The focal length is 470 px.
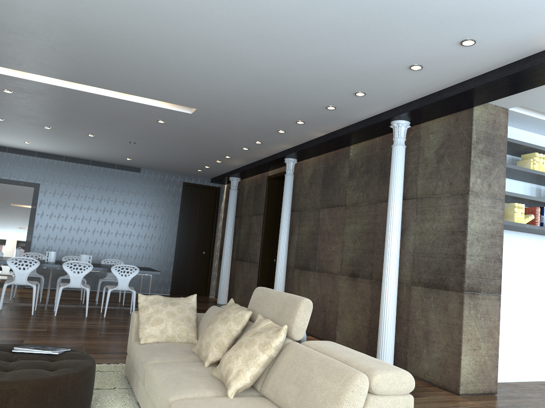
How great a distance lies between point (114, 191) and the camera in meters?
11.1

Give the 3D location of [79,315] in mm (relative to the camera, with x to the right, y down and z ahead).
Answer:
(-2973, 1713, 7252)

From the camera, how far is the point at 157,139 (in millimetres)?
8216

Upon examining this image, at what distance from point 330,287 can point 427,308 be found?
6.70ft

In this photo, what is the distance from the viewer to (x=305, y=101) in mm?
5484

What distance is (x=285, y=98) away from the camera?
17.9 ft

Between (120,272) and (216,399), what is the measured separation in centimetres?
529

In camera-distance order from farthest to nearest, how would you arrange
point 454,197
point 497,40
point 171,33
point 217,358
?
1. point 454,197
2. point 171,33
3. point 497,40
4. point 217,358

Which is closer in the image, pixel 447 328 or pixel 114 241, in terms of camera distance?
pixel 447 328

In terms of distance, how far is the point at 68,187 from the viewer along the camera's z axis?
10.7 meters

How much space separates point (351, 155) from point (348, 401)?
203 inches

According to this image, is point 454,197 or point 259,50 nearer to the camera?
point 259,50

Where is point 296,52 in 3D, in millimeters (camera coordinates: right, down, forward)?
(216, -1348, 4202)

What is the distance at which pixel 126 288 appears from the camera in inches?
293

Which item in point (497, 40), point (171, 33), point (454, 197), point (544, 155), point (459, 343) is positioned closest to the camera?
point (497, 40)

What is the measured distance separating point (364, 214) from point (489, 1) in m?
3.63

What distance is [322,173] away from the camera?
7.67 m

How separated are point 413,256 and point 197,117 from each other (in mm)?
3432

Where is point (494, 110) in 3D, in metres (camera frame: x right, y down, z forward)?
(2.36, -1.00, 5.01)

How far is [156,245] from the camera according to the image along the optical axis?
37.6 ft

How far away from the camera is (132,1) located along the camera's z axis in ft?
11.7

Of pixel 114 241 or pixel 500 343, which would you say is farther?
pixel 114 241

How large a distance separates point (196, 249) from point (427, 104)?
8168mm
